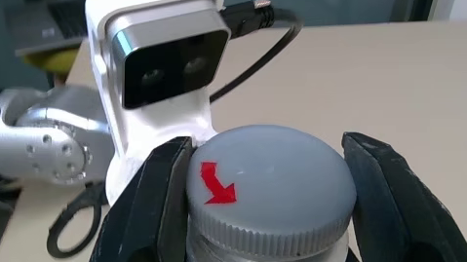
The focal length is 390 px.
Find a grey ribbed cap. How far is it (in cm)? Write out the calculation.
Location: (272, 179)
Endpoints: (187, 186), (355, 197)
Size in pixels = √((355 - 187)² + (197 - 186)²) = 168 px
Actual size ≈ 4.6 cm
Depth = focal length × actual size / size in pixels = 390 × 4.6 / 168 = 10.7 cm
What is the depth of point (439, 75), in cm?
55.1
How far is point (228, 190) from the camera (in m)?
0.10
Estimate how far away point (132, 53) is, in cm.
13.1
